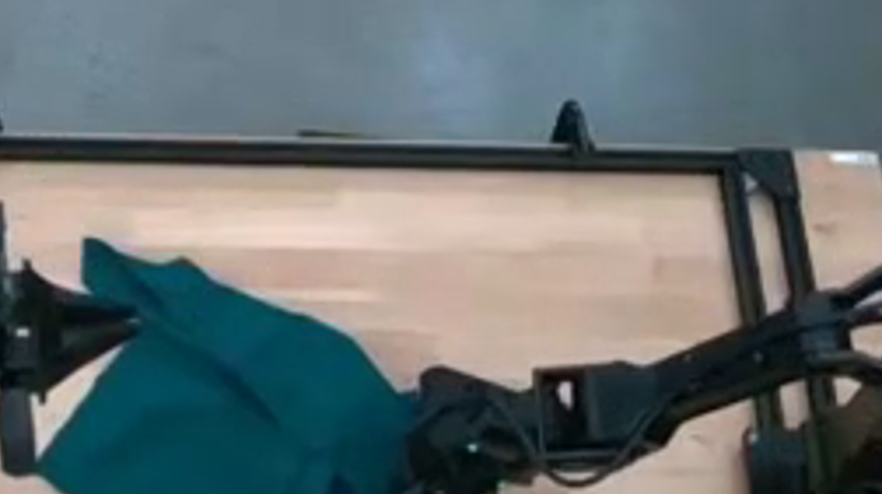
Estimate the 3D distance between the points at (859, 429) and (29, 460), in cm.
61.9
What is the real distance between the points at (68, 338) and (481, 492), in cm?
41.4
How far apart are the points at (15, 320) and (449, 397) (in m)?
0.344
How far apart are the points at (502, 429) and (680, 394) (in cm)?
13.6
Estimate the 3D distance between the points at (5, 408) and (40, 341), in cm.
5.0
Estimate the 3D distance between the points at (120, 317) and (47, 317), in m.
0.047
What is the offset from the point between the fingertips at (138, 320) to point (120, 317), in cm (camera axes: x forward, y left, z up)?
-0.1, 1.1, 0.2
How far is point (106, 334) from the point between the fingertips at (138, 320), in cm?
2.9
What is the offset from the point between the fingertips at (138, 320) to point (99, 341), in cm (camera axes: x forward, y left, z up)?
-2.4, 2.1, -1.4
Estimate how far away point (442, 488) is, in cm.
90.4
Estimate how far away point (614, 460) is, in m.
0.846
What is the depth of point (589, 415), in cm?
85.0
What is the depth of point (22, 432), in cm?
64.3
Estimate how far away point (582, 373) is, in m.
0.867
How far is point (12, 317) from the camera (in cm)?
71.7
